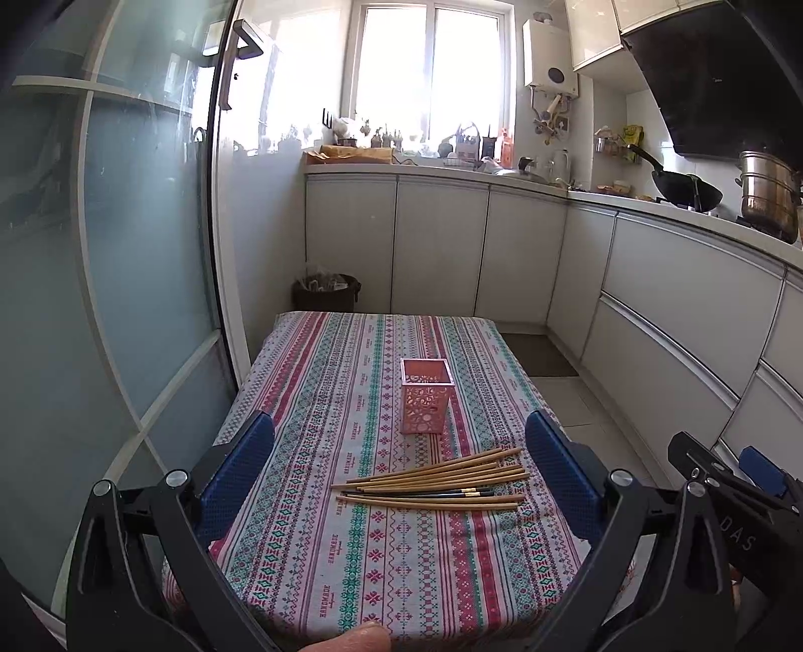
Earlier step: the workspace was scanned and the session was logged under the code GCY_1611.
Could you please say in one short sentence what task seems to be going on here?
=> The gripper seems to be putting chopsticks into a holder.
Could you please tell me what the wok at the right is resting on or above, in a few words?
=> The kitchen counter's stove area
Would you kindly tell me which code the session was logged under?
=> GCY_1611
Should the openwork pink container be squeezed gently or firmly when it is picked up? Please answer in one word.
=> Gently
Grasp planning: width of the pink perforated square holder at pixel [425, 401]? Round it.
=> 8 centimetres
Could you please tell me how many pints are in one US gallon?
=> Eight pints
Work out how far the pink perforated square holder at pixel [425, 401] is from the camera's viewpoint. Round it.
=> 47 centimetres
